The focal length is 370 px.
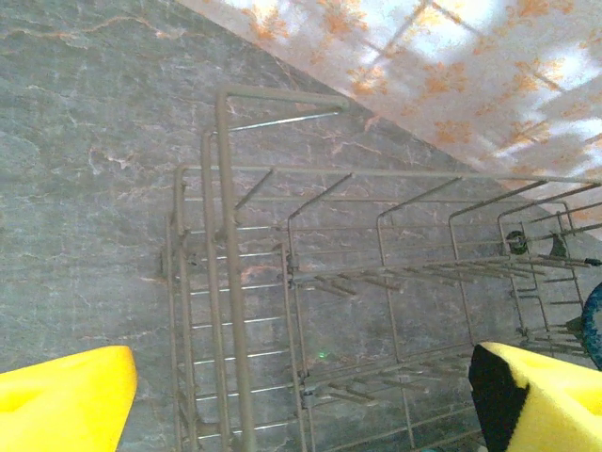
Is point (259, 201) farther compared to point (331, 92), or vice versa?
point (331, 92)

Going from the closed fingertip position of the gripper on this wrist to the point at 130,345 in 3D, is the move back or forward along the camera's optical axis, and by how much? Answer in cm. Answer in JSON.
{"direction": "forward", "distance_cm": 23.4}

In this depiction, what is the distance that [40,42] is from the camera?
36.3 cm

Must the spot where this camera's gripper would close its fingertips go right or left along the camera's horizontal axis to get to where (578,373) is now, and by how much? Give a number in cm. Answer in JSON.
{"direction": "right", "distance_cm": 5.5}

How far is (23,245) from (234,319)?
28.2cm

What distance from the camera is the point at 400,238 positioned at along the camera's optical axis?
0.47 metres

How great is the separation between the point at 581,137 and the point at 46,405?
58.6 cm

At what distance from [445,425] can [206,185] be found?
417 mm

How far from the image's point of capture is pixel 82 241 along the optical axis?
0.33 metres

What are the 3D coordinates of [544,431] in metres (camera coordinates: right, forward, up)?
(0.045, 0.067, -0.037)

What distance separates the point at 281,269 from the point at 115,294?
16.3 centimetres

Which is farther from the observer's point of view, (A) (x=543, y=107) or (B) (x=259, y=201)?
(A) (x=543, y=107)

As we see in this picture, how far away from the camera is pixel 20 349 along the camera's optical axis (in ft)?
0.97

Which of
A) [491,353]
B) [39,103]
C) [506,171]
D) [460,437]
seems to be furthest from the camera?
[506,171]

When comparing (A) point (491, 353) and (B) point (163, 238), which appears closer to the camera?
(A) point (491, 353)

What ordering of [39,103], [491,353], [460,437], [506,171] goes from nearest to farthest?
[491,353]
[39,103]
[460,437]
[506,171]

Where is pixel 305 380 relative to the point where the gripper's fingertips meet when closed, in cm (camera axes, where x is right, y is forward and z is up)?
(0.8, 28.6, -12.3)

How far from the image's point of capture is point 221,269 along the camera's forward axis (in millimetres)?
375

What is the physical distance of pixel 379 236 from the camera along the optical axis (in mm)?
456

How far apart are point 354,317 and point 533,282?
0.32 metres

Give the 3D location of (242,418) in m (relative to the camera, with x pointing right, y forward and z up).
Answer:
(-0.018, 0.124, -0.064)

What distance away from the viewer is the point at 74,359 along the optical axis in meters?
0.08

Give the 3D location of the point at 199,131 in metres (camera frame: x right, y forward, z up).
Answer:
(-0.106, 0.405, 0.105)

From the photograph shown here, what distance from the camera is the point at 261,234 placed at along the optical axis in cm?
40.2

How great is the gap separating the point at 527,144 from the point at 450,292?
226mm

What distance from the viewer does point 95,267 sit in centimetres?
33.2

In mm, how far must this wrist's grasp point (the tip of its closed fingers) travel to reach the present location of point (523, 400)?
49
